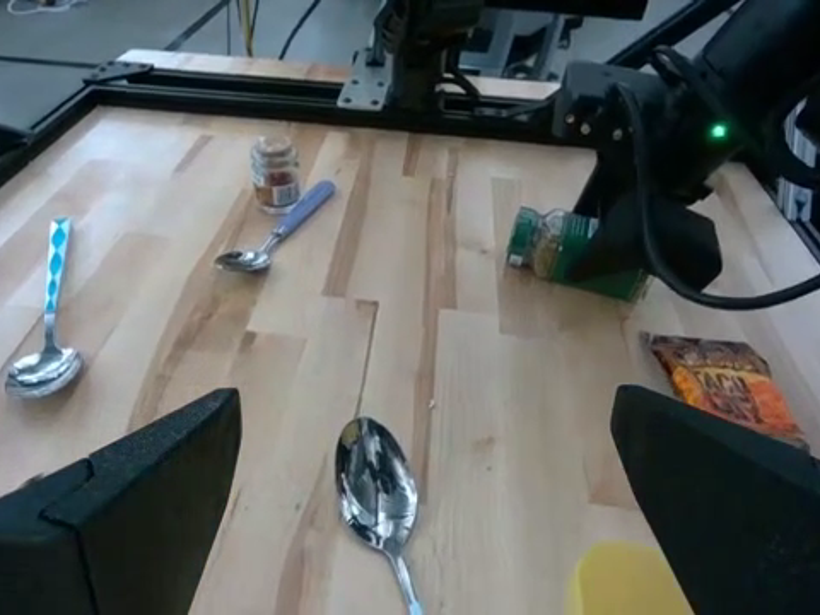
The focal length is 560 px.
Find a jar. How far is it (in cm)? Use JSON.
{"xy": [275, 164], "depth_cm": 46.2}
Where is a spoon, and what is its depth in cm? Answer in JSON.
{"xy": [374, 480], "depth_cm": 27.9}
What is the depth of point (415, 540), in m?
0.28
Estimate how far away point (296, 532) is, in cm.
28.1
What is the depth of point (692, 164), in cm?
33.1
